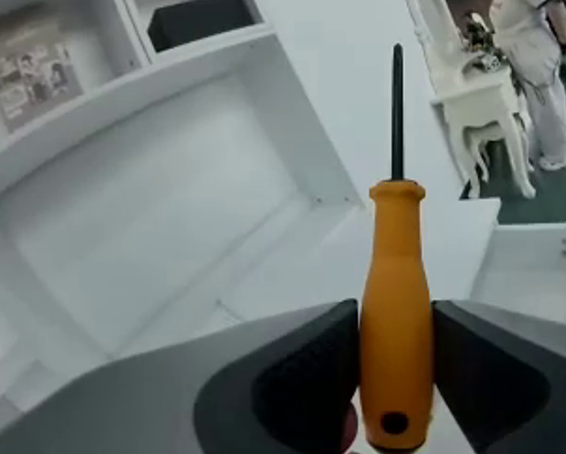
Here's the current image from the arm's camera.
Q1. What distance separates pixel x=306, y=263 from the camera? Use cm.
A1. 67.4 cm

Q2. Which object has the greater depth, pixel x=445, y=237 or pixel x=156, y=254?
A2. pixel x=156, y=254

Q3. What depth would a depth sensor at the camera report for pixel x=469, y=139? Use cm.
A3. 139.6 cm

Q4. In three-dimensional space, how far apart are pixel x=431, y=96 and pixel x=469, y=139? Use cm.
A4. 37.8 cm

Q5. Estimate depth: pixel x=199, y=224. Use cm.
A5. 75.3 cm

